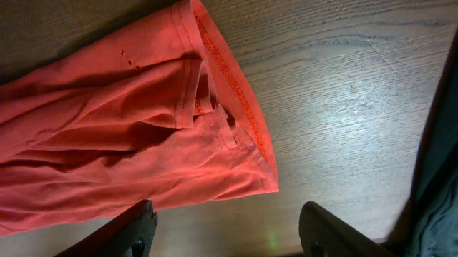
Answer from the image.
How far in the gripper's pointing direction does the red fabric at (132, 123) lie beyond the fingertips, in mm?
Approximately 118 mm.

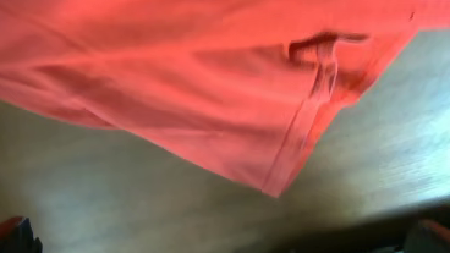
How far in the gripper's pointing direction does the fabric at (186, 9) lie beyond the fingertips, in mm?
Approximately 228 mm.

